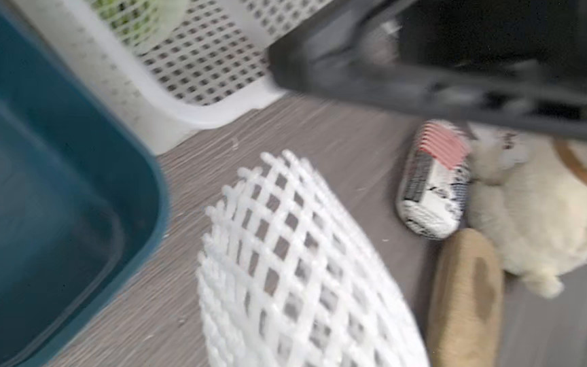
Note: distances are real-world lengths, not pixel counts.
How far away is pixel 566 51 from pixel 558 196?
399 millimetres

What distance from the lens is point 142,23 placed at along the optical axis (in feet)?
1.175

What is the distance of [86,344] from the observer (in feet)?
0.874

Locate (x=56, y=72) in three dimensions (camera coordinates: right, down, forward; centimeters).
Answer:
(-14.7, -6.3, 27.3)

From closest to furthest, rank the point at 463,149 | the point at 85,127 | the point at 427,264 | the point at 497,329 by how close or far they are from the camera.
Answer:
the point at 85,127 < the point at 497,329 < the point at 427,264 < the point at 463,149

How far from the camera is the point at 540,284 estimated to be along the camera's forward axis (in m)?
0.486

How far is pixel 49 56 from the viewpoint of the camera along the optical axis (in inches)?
10.73

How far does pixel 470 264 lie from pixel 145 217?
1.009 feet

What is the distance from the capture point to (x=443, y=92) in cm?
10.6

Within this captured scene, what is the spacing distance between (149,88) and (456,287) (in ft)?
1.020

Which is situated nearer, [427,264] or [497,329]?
[497,329]

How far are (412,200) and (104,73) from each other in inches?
11.97

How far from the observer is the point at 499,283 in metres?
0.452

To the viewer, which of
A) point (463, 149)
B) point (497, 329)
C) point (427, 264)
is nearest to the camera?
point (497, 329)

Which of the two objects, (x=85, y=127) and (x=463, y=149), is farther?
(x=463, y=149)

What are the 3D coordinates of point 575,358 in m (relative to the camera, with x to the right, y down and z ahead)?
(0.308, 0.183, 0.519)

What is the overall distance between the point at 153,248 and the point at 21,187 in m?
0.113

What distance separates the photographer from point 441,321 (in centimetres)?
40.0

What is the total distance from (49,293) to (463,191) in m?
0.399

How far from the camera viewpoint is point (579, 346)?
532 mm

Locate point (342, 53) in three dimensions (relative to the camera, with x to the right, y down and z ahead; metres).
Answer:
(0.010, -0.026, 0.102)

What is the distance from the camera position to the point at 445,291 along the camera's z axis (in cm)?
42.2
